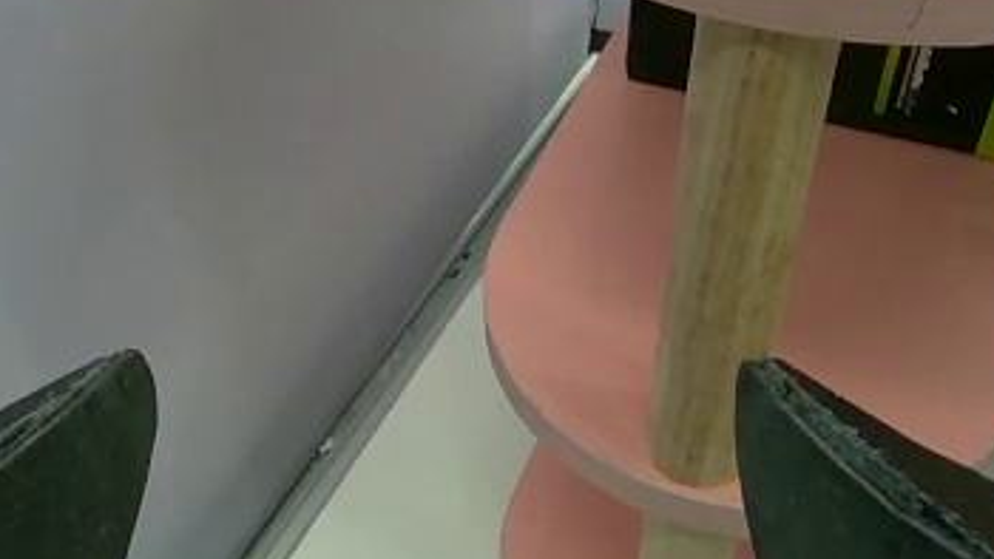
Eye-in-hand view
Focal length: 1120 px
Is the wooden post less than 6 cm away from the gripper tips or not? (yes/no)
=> No.
